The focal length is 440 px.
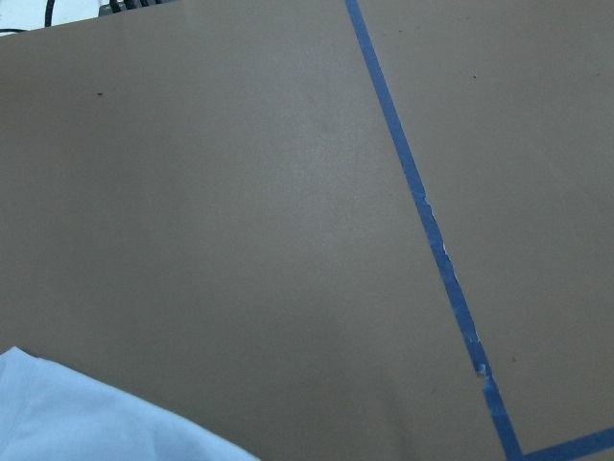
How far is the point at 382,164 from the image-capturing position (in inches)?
12.90

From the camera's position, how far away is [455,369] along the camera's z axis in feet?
0.91

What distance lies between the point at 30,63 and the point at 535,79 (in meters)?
0.41

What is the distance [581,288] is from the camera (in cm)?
29.6

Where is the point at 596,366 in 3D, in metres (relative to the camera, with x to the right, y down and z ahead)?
(0.182, 0.087, 0.279)

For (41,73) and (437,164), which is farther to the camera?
(41,73)

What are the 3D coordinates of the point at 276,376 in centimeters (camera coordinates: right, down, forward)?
(-2.0, 9.2, 27.7)

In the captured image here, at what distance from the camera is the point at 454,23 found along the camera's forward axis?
373mm

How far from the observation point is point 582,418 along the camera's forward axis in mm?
269

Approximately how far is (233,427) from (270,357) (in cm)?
4.6

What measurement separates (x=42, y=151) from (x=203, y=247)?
0.15 metres

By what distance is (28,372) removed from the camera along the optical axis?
0.908 feet

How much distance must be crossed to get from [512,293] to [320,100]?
0.20 metres

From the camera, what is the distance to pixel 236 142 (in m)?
0.33

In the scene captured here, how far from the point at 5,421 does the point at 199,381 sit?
0.387ft

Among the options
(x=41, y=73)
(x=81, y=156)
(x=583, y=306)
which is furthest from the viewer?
(x=41, y=73)

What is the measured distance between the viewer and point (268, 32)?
0.37 meters

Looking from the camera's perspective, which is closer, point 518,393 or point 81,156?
point 518,393

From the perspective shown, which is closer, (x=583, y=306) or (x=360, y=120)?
(x=583, y=306)

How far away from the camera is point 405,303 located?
0.960ft

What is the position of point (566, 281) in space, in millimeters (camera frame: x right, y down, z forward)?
(174, 35, 298)

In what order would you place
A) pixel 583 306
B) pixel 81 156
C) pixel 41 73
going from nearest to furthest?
pixel 583 306 → pixel 81 156 → pixel 41 73

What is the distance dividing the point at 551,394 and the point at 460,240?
11.0 cm
